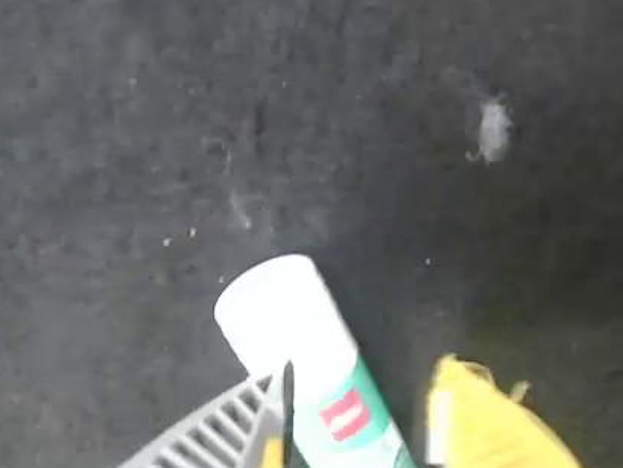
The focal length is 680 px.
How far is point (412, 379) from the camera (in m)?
0.162
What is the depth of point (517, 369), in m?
0.160
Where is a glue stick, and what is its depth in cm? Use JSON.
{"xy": [277, 315], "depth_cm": 14.4}
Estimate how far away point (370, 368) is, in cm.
16.1
